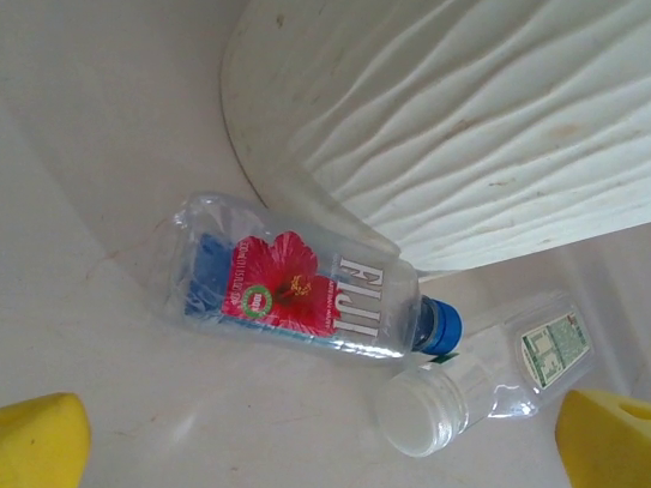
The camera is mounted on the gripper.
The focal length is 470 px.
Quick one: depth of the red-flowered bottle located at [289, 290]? roughly 192mm
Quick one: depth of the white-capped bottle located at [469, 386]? roughly 251mm
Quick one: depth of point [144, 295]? roughly 207mm
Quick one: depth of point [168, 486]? roughly 188mm
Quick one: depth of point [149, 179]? roughly 227mm
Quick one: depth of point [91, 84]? roughly 224mm
